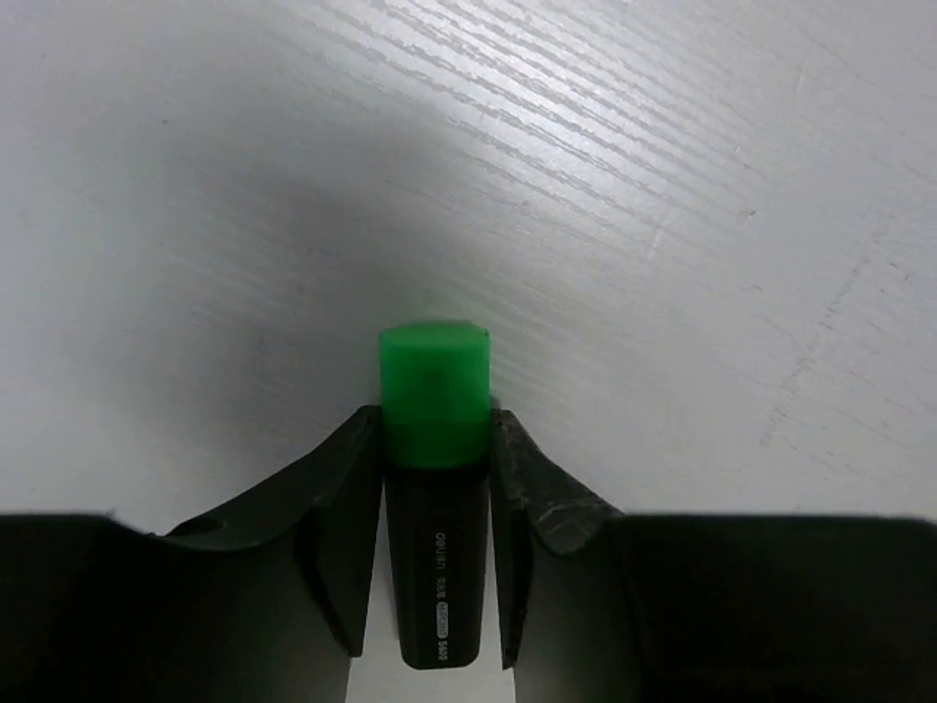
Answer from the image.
**Work out how far the green-capped black highlighter at (434, 365) is from the camera's viewpoint.**
12.7 centimetres.

**How far should the jaws open to grab the green-capped black highlighter at (434, 365)?**
2.5 centimetres.

